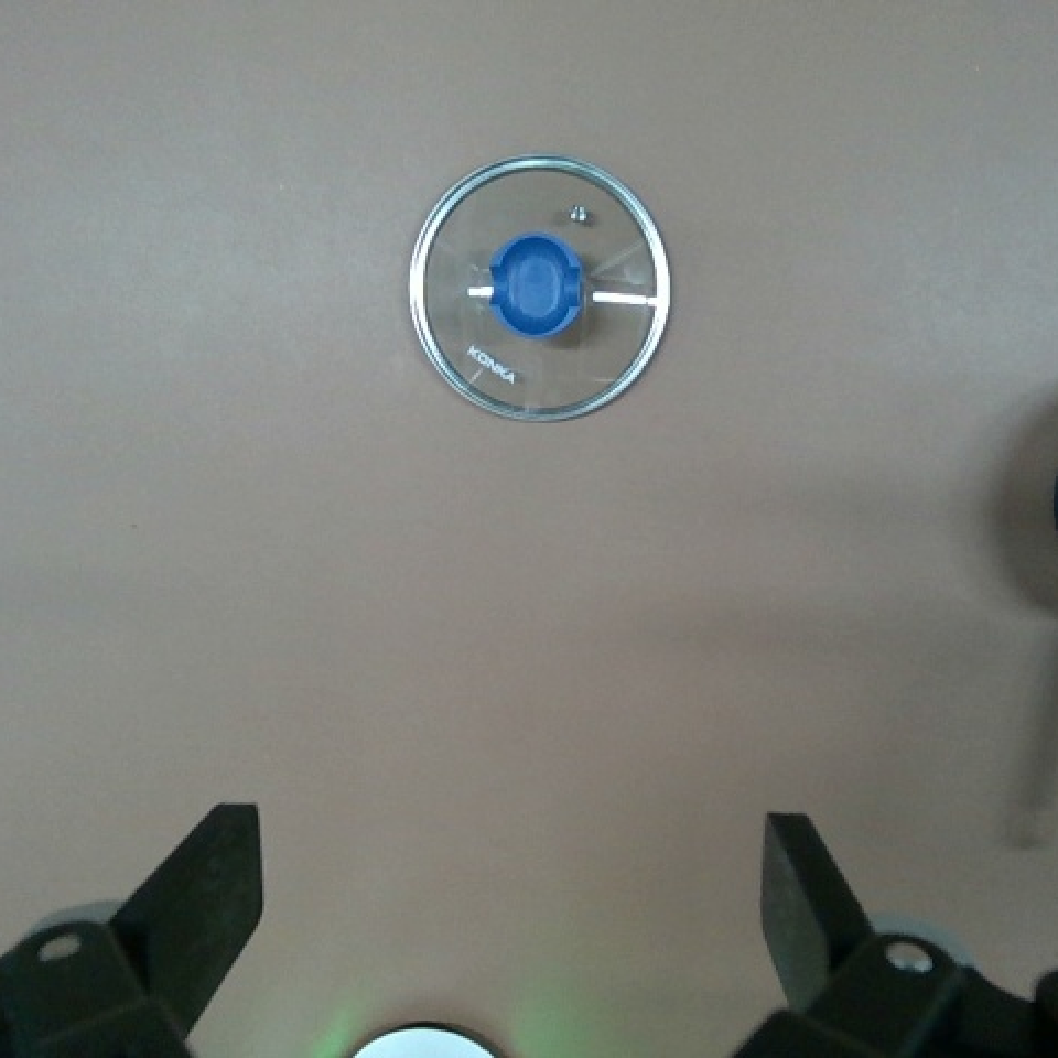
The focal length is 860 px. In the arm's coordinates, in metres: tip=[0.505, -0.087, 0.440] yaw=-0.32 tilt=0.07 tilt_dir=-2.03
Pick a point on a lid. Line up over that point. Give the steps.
Lid: pixel (538, 281)
Spot straight below the gripper: (558, 524)
Offset right in the picture ≈ -0.006 m
Offset up in the picture ≈ 0.159 m
Picture right, in the arm's axes = (cos(yaw), sin(yaw)) = (cos(-0.32), sin(-0.32)) = (0.949, -0.315)
Picture up, in the arm's axes = (-sin(yaw), cos(yaw)) = (0.315, 0.949)
Move = offset right × picture right + offset up × picture up = -0.006 × (0.949, -0.315) + 0.159 × (0.315, 0.949) = (0.044, 0.153) m
Goal = tip + move = (0.505, -0.087) + (0.044, 0.153) = (0.549, 0.066) m
Length of the move = √(0.044² + 0.153²) = 0.159 m
Lined up to begin with (within 0.02 m)? 0.159 ≥ 0.02, so no
